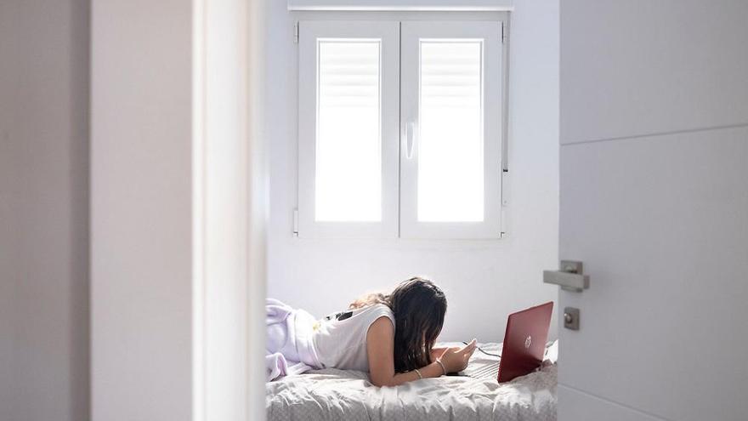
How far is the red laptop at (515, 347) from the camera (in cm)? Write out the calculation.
Edge pixels: (475, 377), (552, 301)
Actual size ~ 38.8 cm
Size in pixels = sqrt((552 - 475)**2 + (377 - 301)**2) = 108 px
Focal length ~ 640 px
Depth = focal length * actual size / size in pixels = 640 * 38.8 / 108 = 229.9 cm
